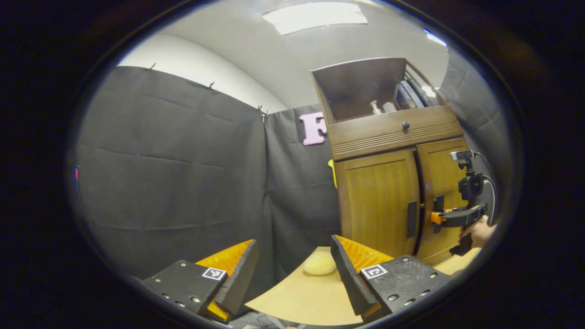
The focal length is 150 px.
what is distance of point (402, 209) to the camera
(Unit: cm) 27.2 cm
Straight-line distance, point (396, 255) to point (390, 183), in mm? 242 mm
